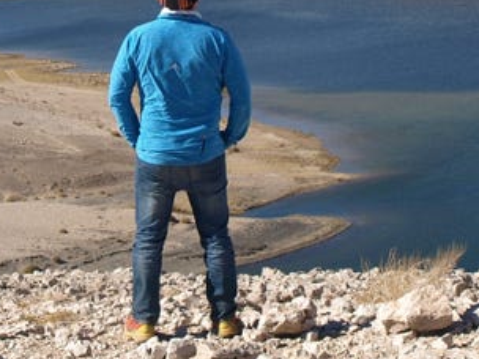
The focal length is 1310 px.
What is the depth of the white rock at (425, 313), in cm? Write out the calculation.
Opposite edges: (392, 315), (459, 316)
Physical size ~ 31.7 cm
Size in the image = sqrt((459 - 392)**2 + (316 - 315)**2) = 67 px
Distance from the camera = focal length * physical size / size in the image = 1310 * 31.7 / 67 = 619.8 cm
